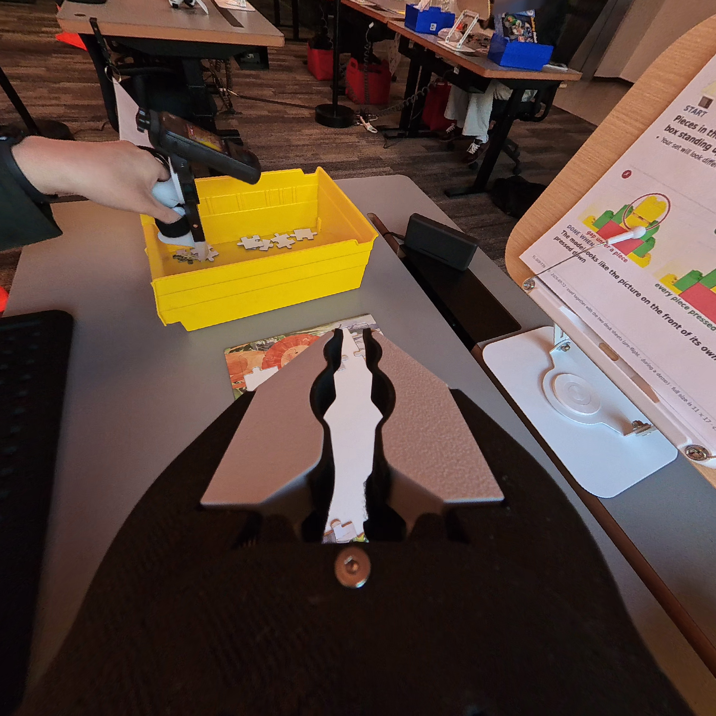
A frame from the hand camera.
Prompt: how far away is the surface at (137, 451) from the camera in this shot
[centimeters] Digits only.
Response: 31.2

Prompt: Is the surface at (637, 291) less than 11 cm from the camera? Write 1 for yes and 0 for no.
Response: 0

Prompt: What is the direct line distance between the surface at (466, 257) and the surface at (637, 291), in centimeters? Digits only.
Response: 29.3

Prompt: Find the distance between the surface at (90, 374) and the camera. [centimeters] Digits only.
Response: 35.7

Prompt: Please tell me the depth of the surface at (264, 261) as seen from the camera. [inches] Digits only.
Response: 14.3

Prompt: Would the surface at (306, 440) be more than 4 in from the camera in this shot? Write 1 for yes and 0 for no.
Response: 0

